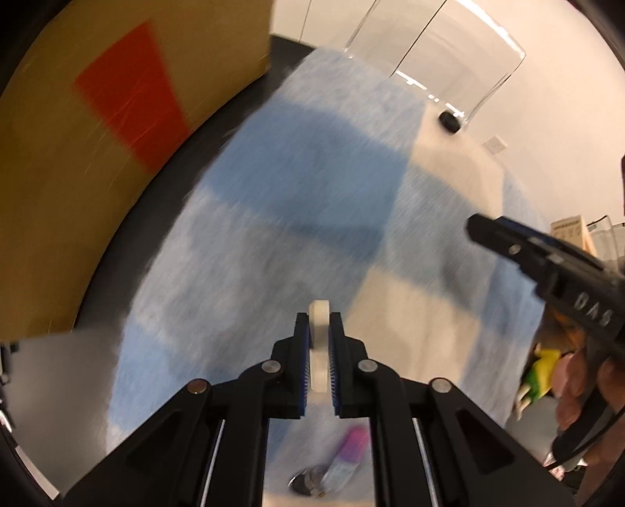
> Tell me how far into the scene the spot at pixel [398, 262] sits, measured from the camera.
approx. 18.3 centimeters
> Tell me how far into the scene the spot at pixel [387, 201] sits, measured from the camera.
approx. 18.8 centimeters
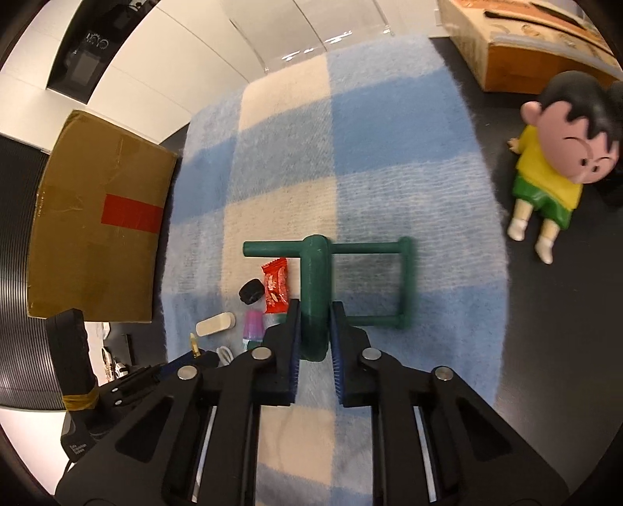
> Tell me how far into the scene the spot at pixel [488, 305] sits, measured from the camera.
approx. 13.0 centimeters
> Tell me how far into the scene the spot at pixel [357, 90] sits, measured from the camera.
approx. 20.2 centimeters
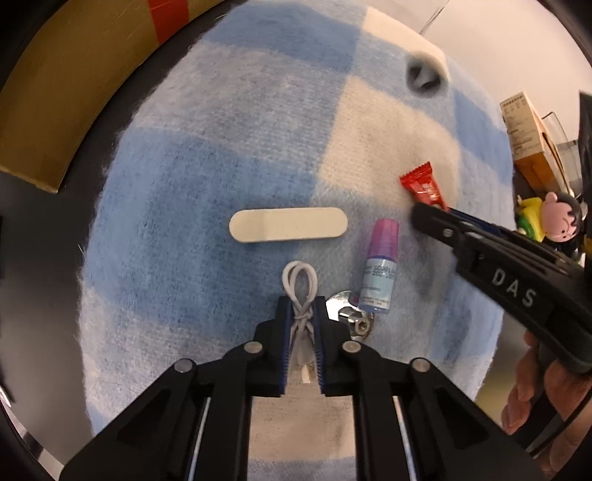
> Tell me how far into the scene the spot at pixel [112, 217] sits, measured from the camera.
approx. 9.9 centimeters
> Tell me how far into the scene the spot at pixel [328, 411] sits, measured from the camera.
approx. 12.3 centimeters
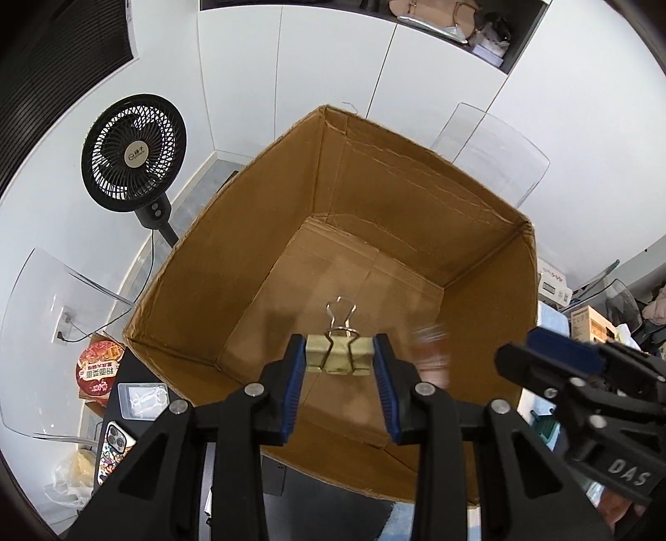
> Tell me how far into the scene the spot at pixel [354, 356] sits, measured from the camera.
approx. 10.9 centimeters
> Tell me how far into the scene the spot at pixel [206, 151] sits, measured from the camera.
approx. 122.6 centimeters
